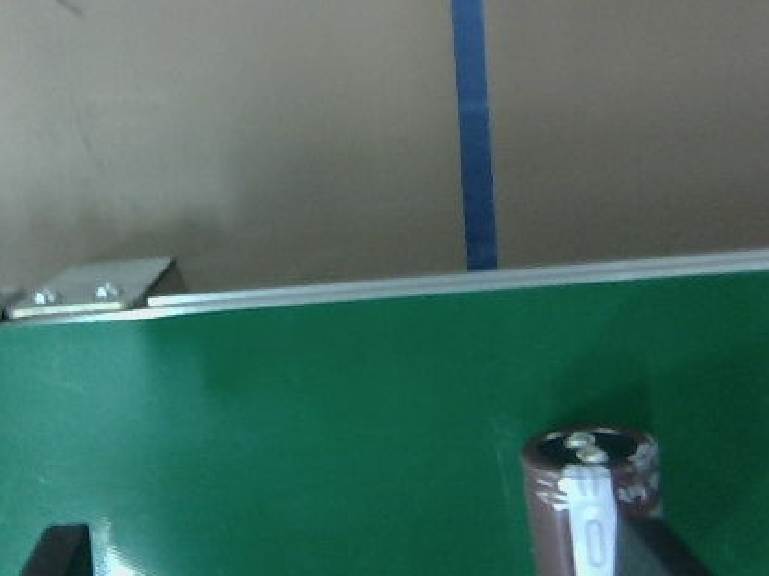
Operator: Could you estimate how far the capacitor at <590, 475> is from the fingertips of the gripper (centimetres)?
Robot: about 5.9 cm
